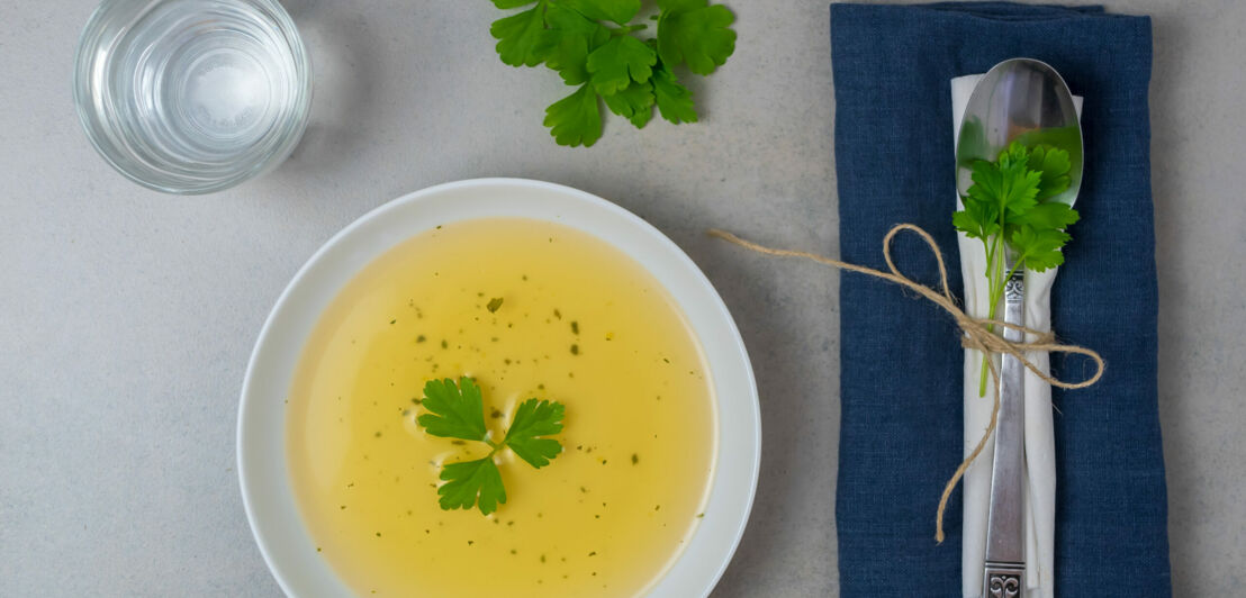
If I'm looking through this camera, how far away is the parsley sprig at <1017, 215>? 12.9 inches
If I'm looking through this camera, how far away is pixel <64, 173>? 14.3 inches
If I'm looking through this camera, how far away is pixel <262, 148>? 13.6 inches
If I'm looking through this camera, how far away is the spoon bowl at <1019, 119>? 13.1 inches
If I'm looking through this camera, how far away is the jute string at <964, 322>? 12.9 inches
